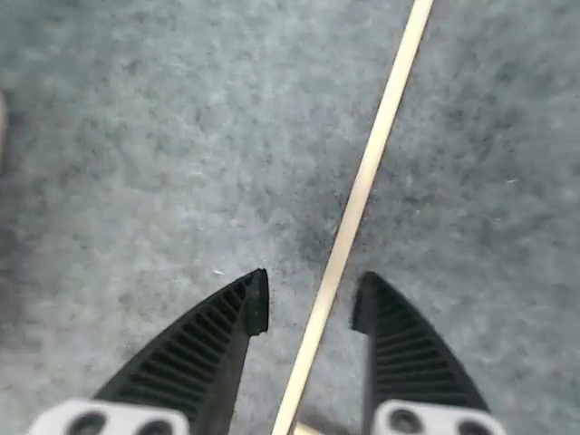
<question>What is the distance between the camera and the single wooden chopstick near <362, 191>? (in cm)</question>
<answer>13.7 cm</answer>
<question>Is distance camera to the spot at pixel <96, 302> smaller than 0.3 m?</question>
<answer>yes</answer>
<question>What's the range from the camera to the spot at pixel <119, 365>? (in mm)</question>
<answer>155 mm</answer>
